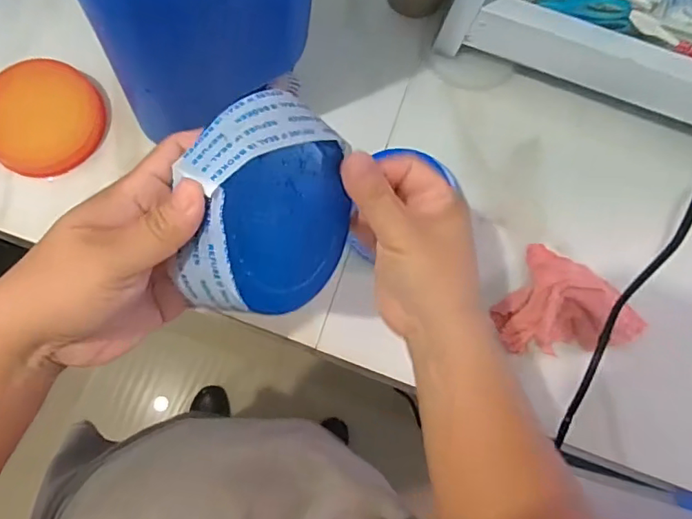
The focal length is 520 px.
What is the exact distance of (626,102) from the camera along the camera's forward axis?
560mm

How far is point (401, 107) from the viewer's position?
1.888 feet

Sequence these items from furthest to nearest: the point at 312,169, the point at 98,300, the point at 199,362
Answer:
the point at 199,362 → the point at 312,169 → the point at 98,300

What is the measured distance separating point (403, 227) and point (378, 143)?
25.2 centimetres

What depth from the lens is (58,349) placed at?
0.253 metres

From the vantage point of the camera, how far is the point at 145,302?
281 mm

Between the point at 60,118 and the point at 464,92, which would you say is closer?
the point at 60,118

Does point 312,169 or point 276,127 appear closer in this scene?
point 276,127

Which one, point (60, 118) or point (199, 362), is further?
point (199, 362)

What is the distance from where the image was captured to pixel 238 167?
0.810ft

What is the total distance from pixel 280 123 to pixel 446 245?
0.432 feet

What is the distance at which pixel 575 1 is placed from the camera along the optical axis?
51.9 centimetres

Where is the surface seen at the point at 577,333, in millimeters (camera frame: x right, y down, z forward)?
(215, 71, 530)

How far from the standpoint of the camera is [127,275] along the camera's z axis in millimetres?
235

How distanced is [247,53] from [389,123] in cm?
22.7

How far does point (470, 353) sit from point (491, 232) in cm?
24.7

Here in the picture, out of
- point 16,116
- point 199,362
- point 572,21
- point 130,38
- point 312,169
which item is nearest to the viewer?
point 312,169

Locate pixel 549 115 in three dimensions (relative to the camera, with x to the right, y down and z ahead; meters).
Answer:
(0.211, -0.153, 0.589)

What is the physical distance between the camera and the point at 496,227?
0.557 meters

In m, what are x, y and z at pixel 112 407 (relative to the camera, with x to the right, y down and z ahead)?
(-0.779, 0.492, 1.636)

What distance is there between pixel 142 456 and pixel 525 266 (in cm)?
39.7

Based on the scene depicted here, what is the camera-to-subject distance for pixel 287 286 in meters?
0.304

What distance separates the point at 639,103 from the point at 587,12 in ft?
0.345
